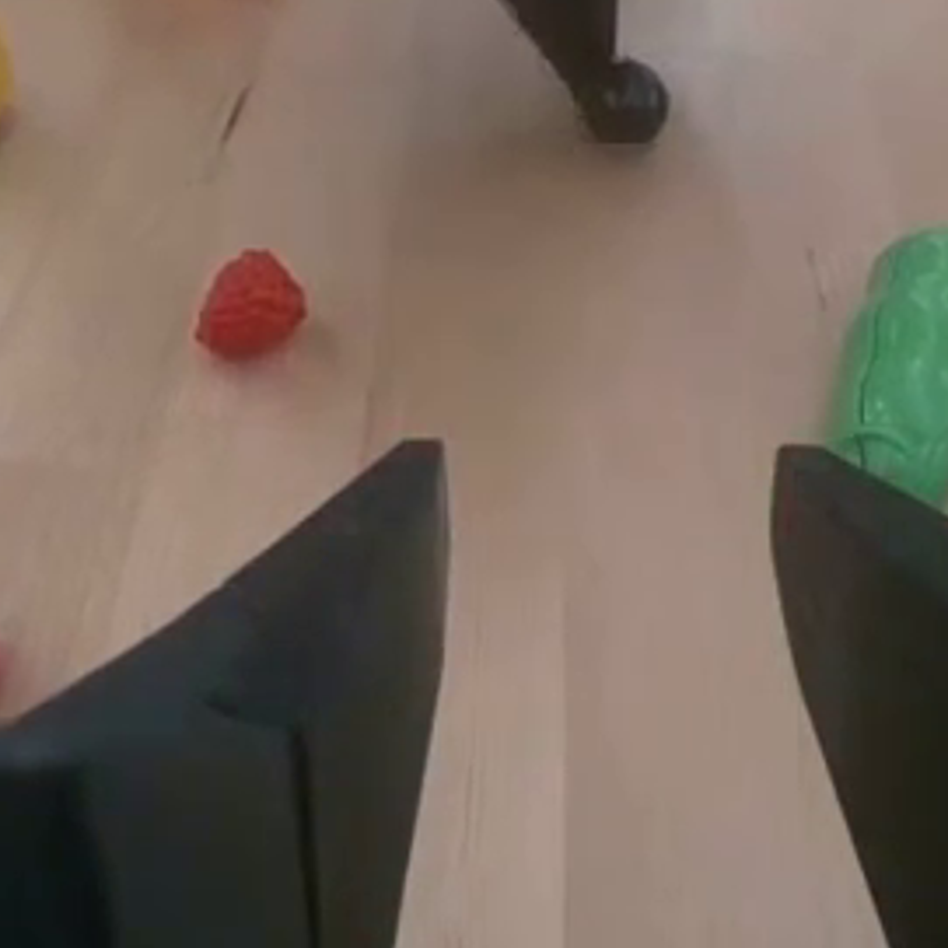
width across the red toy raspberry at (x=257, y=302) = 0.026 meters
